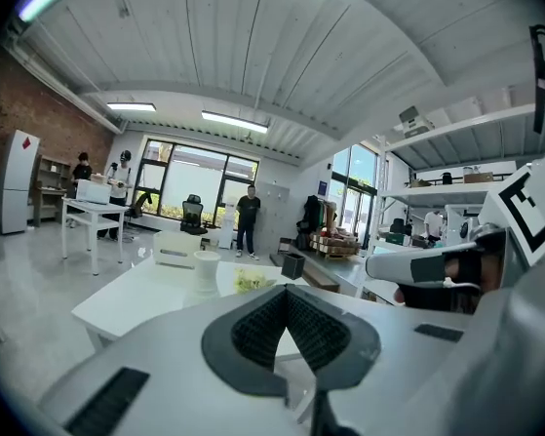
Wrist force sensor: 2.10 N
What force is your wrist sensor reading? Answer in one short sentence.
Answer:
The wrist force sensor reads 2.10 N.
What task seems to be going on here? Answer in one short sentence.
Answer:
The gripper is facing a table with a few items on it, but no specific task is clear.
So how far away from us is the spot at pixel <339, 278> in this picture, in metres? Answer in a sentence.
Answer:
Measured from the camera, the spot at pixel <339, 278> is 2.0m away.
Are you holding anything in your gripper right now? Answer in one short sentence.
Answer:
No, nothing can be seen held between the gripper's jaws.
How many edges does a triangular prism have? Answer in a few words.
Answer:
Nine edges.
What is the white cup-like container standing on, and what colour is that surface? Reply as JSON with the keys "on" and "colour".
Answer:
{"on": "table", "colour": "white"}
